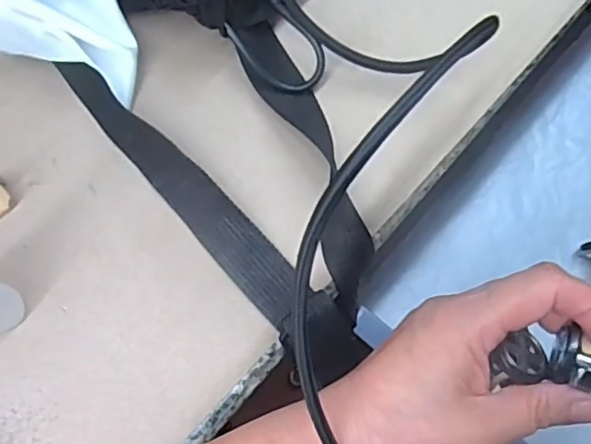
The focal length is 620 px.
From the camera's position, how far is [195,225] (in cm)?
29.1

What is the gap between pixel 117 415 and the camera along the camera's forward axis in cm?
26.9

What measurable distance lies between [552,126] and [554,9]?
0.923 ft

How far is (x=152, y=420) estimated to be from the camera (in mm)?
268

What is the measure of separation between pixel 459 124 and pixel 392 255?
0.830 ft

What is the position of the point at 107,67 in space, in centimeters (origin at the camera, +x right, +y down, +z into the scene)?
(-8.6, -6.9, 29.5)

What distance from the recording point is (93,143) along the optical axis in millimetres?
303

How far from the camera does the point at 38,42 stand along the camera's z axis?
0.293 metres

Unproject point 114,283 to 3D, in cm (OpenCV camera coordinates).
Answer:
(-8.4, 2.9, 28.6)

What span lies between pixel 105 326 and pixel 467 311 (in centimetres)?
16.0

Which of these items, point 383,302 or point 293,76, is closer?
point 293,76

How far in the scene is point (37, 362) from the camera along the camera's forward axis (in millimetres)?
276

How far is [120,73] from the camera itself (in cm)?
29.6

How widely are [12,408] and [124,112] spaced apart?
0.474 ft

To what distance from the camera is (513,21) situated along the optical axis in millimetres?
313

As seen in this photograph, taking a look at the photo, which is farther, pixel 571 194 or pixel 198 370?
pixel 571 194

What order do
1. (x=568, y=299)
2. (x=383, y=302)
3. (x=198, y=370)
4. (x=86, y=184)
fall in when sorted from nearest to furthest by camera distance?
(x=568, y=299)
(x=198, y=370)
(x=86, y=184)
(x=383, y=302)

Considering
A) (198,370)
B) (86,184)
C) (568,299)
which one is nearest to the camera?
(568,299)

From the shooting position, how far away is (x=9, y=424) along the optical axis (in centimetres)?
27.1

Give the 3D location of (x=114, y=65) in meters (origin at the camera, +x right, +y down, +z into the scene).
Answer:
(-0.083, -0.070, 0.296)

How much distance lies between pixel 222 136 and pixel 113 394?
0.131 m

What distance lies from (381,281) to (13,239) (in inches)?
12.87

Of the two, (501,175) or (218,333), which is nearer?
(218,333)
